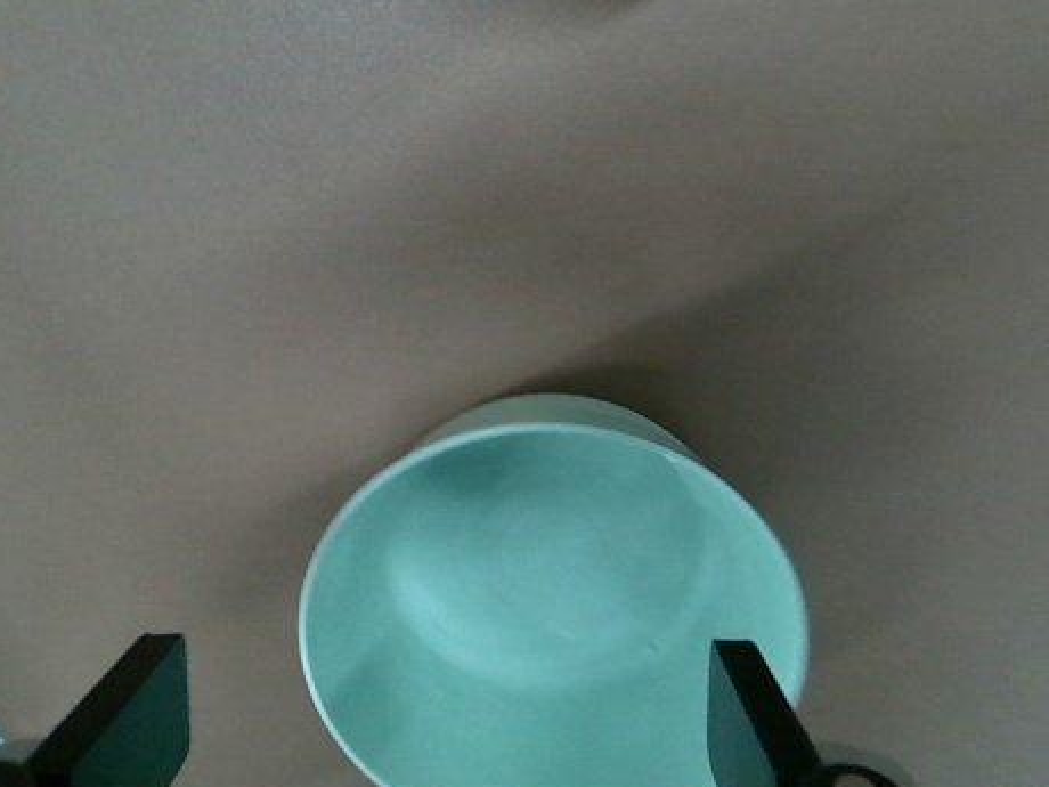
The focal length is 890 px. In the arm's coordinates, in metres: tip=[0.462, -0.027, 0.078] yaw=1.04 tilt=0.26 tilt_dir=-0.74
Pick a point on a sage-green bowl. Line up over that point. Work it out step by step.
Sage-green bowl: pixel (553, 621)
Going straight down, the gripper lands at: (487, 444)
Error right in the image: about 0.017 m
Error up in the image: about -0.059 m
Image right, in the arm's axes = (cos(yaw), sin(yaw)) = (cos(1.04), sin(1.04)) = (0.506, 0.862)
Image up, in the arm's axes = (-sin(yaw), cos(yaw)) = (-0.862, 0.506)
Move = error right * image right + error up * image up = 0.017 * (0.506, 0.862) + (-0.059) * (-0.862, 0.506) = (0.059, -0.015) m
New position = tip + move = (0.462, -0.027) + (0.059, -0.015) = (0.521, -0.042) m
Distance to move = sqrt(0.059^2 + (-0.015)^2) = 0.061 m
Lined up before the move (within 0.02 m)? 0.061 >= 0.02, so no
